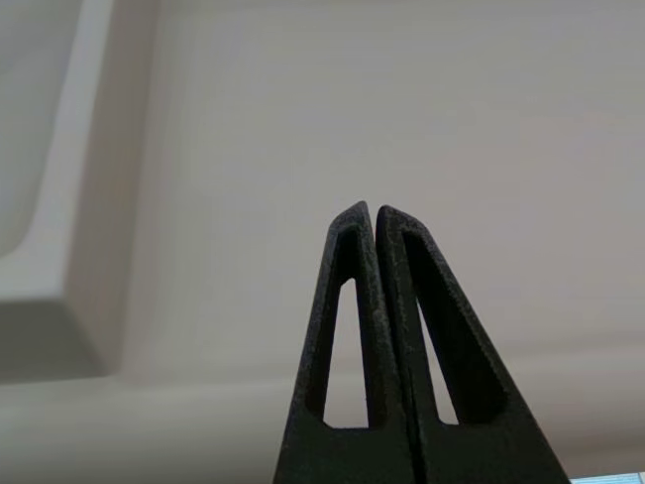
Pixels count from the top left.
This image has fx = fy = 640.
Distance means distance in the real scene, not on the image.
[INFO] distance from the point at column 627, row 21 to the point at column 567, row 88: 7.4 cm.
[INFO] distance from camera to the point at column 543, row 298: 26.1 cm.
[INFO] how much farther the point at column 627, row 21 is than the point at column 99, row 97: 10.7 cm.
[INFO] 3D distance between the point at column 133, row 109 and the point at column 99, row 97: 4.7 cm.
